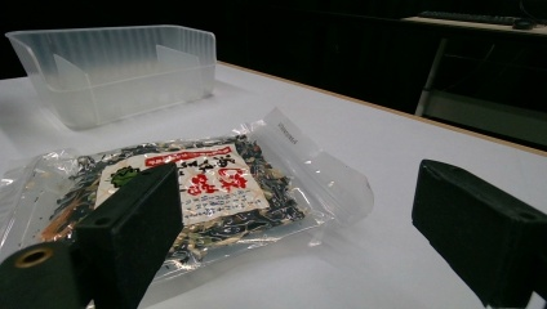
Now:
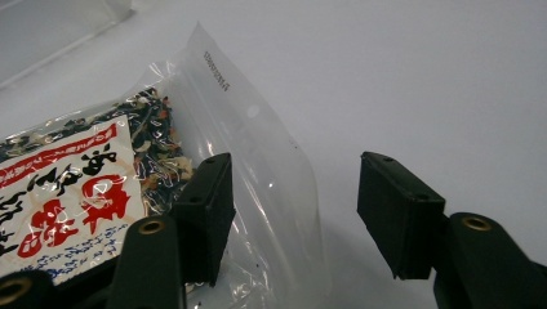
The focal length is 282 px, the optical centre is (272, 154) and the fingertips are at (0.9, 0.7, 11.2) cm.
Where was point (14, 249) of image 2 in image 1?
[185, 190]
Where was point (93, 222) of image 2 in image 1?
[228, 187]
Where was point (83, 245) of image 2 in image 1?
[224, 196]
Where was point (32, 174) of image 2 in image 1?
[182, 161]
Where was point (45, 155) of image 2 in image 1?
[187, 153]
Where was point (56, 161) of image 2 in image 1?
[196, 157]
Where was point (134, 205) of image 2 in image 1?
[251, 184]
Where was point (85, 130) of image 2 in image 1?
[209, 147]
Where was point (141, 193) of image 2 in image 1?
[254, 179]
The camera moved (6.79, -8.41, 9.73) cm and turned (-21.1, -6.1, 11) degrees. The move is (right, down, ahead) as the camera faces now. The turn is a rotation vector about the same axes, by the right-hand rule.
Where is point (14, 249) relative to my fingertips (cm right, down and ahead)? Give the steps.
Match in image 1: (185, 190)
Lens distortion: small
Corrected for the turn = (185, 190) rotated by (21.1, 6.1, -11) degrees = (215, 99)
Shift in x = 215 - 14 = 201 px
Pixels from centre = 215 - 272 = -57 px
Depth = (focal length × move right - pixels from centre × move ahead) / shift = (282 × 6.79 - (-57) × 9.73) / 201 = (1914.78 - (-554.61)) / 201 = 2469.39 / 201 = 12.3 cm
Right of the camera ≈ -11.4 cm
Down from the camera ≈ 4.2 cm
From the fingertips = (right, down, depth) - fingertips = (-11.4, 4.2, 12.3) - (0.9, 0.7, 11.2) = (-12.3, 3.5, 1.1) cm
Between the fingers? no
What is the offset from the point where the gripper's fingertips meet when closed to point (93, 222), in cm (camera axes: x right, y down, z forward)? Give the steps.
Match in image 1: (228, 187)
Lens distortion: small
Corrected for the turn = (228, 187) rotated by (21.1, 6.1, -11) degrees = (255, 87)
Shift in x = 255 - 93 = 162 px
Pixels from centre = 255 - 272 = -17 px
Depth = (focal length × move right - pixels from centre × move ahead) / shift = (282 × 6.79 - (-17) × 9.73) / 162 = (1914.78 - (-165.41)) / 162 = 2080.19 / 162 = 12.8 cm
Right of the camera = (x - centre x) × depth / focal length = (93 - 272) × 12.8 / 282 = -8.1 cm
Down from the camera = (y - centre y) × depth / focal length = (222 - 154) × 12.8 / 282 = 3.1 cm
From the fingertips = (right, down, depth) - fingertips = (-8.1, 3.1, 12.8) - (0.9, 0.7, 11.2) = (-9.0, 2.4, 1.6) cm
Between the fingers? no
